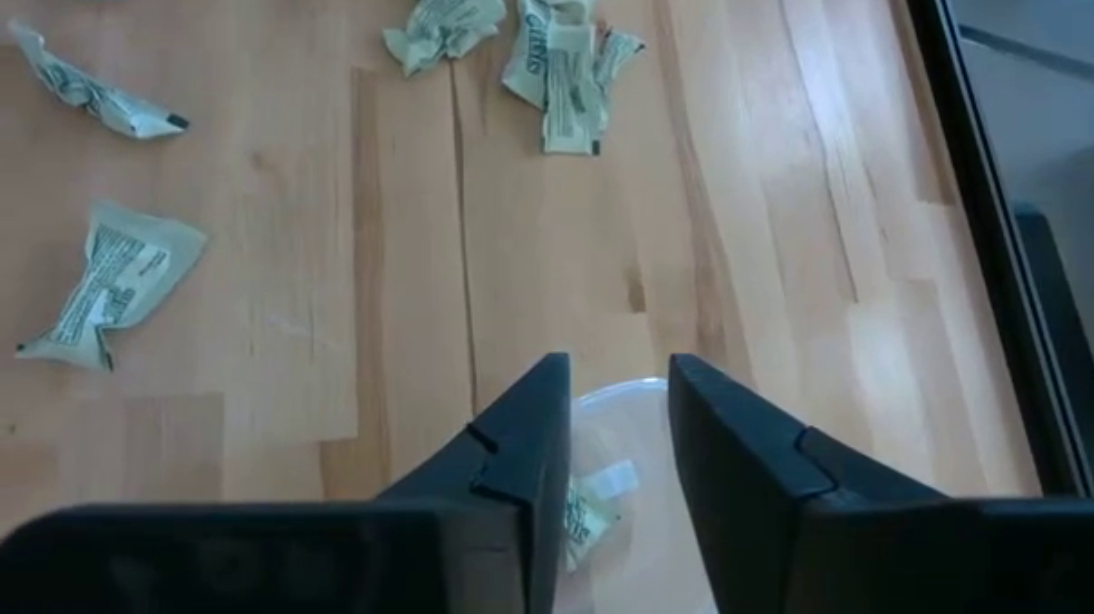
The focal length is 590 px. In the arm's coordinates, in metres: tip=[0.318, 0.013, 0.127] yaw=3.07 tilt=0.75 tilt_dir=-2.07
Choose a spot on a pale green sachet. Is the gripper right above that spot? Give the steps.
Pale green sachet: at (142, 249)
Spot straight below the gripper: (474, 432)
Gap right in the image ≈ -0.120 m
Gap up in the image ≈ 0.057 m
Image right, in the arm's axes = (cos(yaw), sin(yaw)) = (cos(3.07), sin(3.07)) = (-0.997, 0.072)
Image up, in the arm's axes = (-sin(yaw), cos(yaw)) = (-0.072, -0.997)
Move = gap right × image right + gap up × image up = -0.120 × (-0.997, 0.072) + 0.057 × (-0.072, -0.997) = (0.116, -0.065) m
Target = tip + move = (0.318, 0.013) + (0.116, -0.065) = (0.434, -0.052) m
Distance to move = √(0.116² + (-0.065)²) = 0.133 m
Lined up (within 0.02 m)? 0.133 ≥ 0.02, so no
